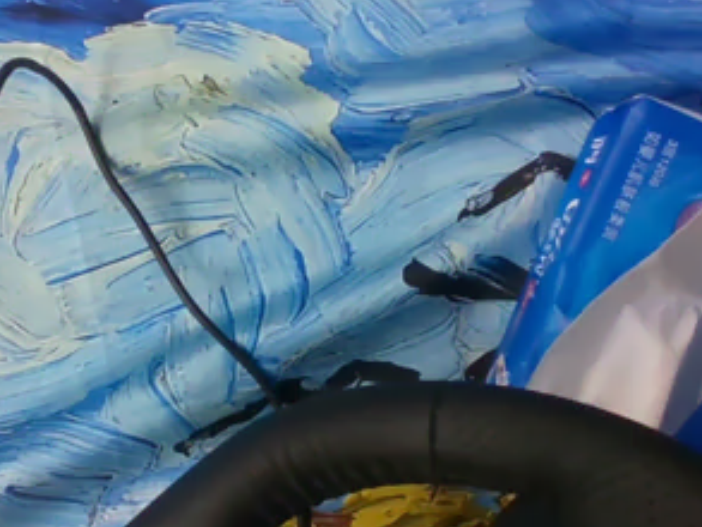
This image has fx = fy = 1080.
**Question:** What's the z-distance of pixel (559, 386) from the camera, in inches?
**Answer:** Approximately 14.8 inches.

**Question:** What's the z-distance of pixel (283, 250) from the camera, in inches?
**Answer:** Approximately 16.5 inches.

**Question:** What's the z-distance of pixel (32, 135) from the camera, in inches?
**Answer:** Approximately 16.0 inches.

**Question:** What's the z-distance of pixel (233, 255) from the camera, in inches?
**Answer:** Approximately 16.4 inches.

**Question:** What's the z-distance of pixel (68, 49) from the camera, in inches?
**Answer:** Approximately 16.2 inches.

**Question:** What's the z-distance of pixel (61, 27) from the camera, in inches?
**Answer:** Approximately 16.2 inches.

